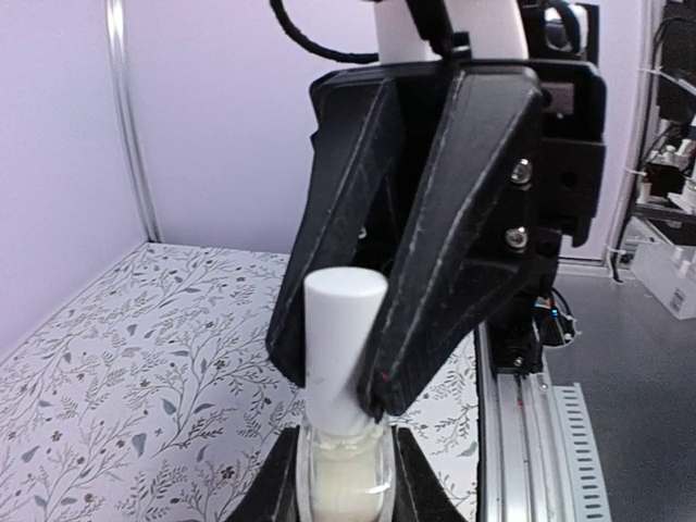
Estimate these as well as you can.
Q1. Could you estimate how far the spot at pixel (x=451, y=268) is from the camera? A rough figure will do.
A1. 0.07 meters

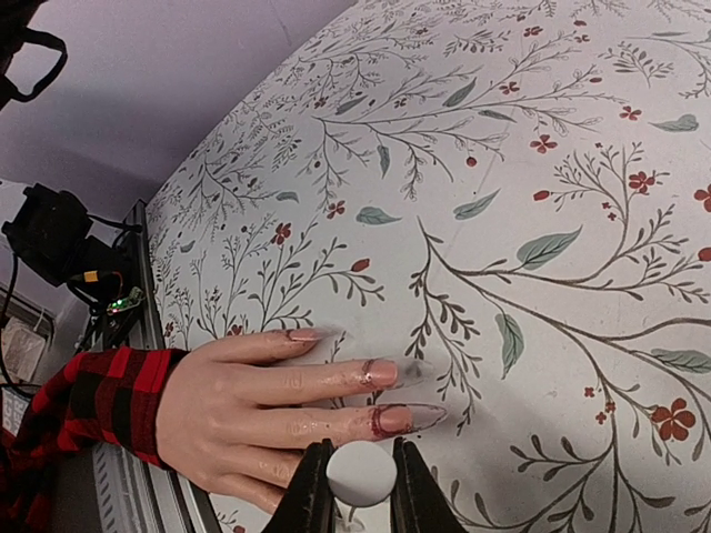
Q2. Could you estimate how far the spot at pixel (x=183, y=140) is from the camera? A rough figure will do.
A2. 0.55 meters

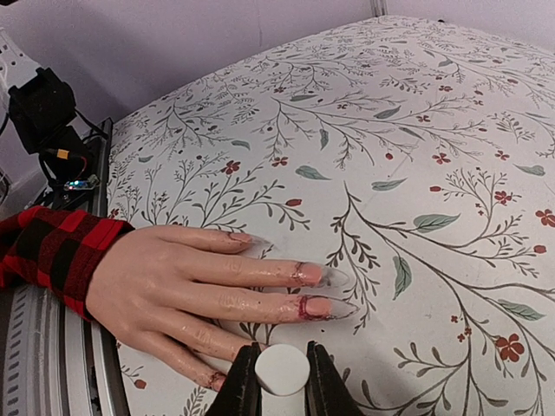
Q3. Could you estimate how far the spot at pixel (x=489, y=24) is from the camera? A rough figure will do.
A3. 0.42 meters

